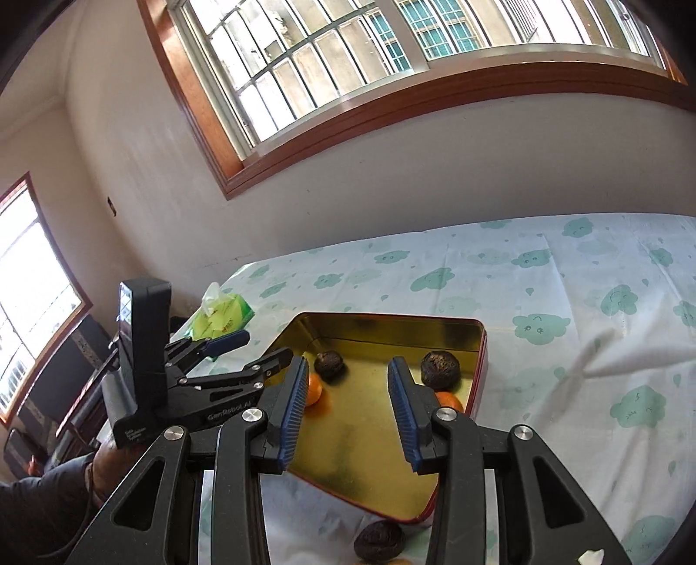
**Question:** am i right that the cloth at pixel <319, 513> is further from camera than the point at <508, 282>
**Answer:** No.

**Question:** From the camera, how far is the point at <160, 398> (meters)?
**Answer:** About 0.137 m.

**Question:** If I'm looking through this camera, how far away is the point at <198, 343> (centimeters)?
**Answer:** About 24.2 cm.

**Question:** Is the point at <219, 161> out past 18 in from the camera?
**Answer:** Yes.

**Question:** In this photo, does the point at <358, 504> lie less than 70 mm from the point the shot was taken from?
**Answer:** No.

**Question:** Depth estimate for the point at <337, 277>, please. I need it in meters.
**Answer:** About 0.495 m.

